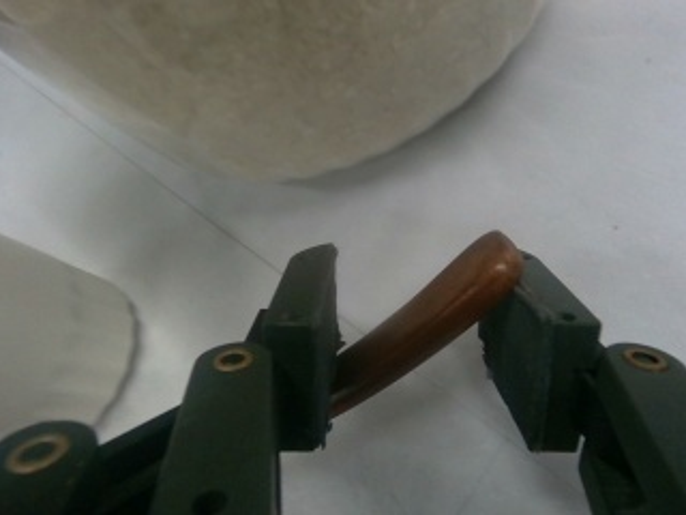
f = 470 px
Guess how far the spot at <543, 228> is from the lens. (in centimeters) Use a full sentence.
In this image, the depth of the spot at <543, 228> is roughly 12.5 centimeters.
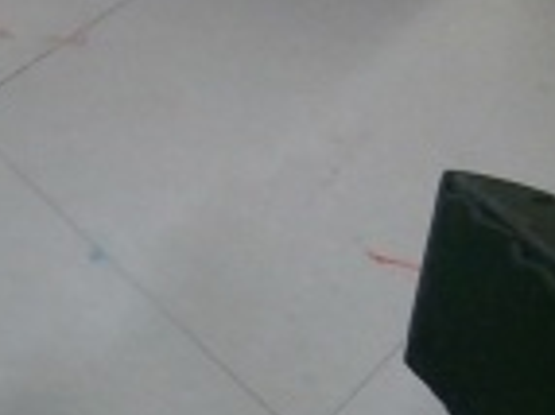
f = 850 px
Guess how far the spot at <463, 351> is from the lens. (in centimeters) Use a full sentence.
In this image, the depth of the spot at <463, 351> is roughly 10.1 centimeters.
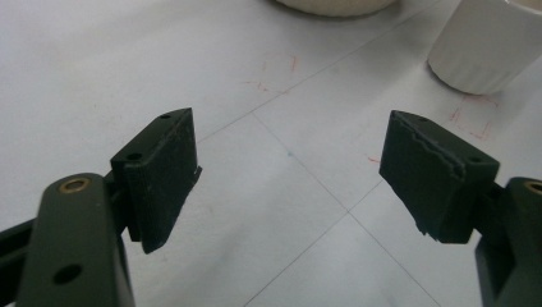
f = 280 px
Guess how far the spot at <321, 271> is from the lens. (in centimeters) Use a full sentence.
In this image, the depth of the spot at <321, 271> is roughly 14.3 centimeters.
